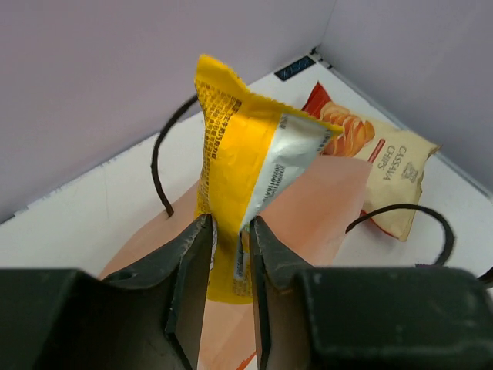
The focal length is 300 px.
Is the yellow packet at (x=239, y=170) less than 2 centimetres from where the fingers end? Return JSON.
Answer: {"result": false}
